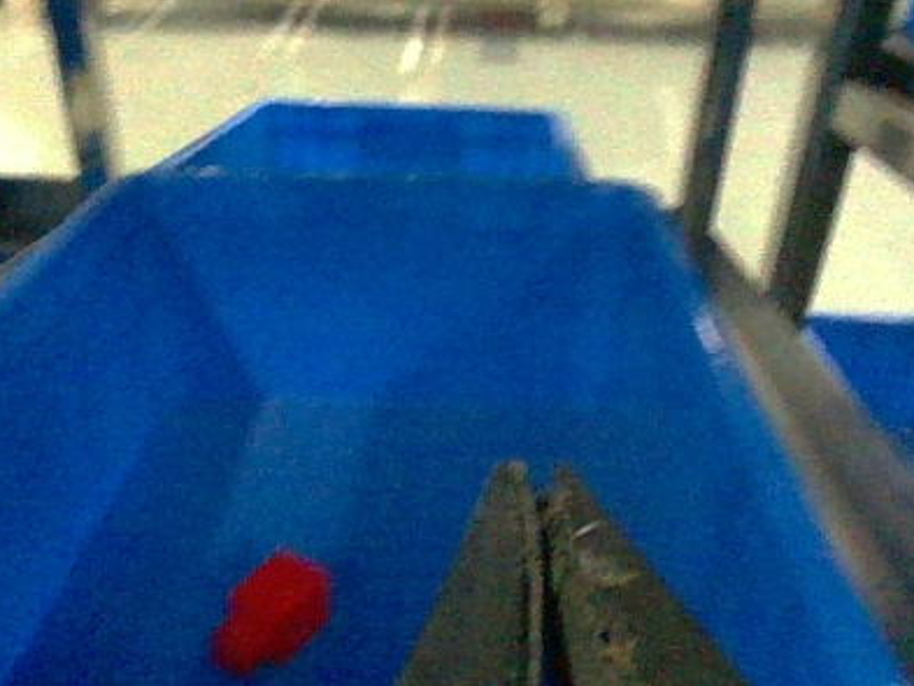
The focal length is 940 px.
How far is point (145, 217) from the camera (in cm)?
58.2
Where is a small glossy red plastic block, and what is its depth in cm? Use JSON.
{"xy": [280, 603], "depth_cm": 43.8}
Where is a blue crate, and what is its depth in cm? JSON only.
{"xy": [215, 396], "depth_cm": 63.6}
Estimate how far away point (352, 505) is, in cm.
55.2
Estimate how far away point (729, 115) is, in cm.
94.3
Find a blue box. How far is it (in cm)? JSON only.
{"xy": [280, 138], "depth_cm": 100.0}
